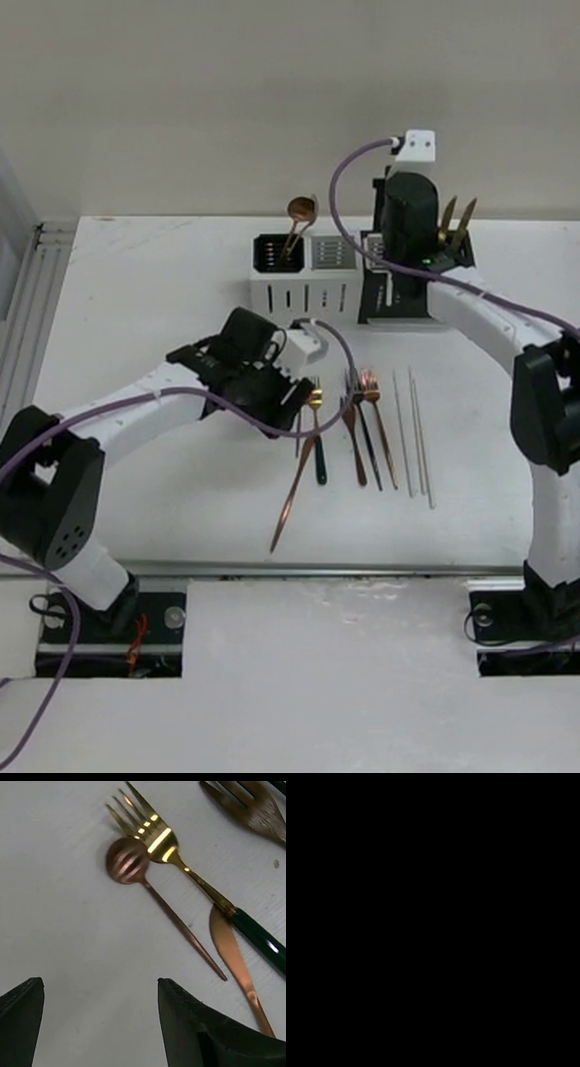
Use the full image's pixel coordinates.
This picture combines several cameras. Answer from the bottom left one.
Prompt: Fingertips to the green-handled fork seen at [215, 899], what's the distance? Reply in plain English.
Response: Around 113 millimetres, I'd say.

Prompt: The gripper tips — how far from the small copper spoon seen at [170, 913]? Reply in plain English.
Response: The gap is 93 millimetres.

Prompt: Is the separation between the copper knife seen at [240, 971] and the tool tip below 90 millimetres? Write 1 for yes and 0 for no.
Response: 0

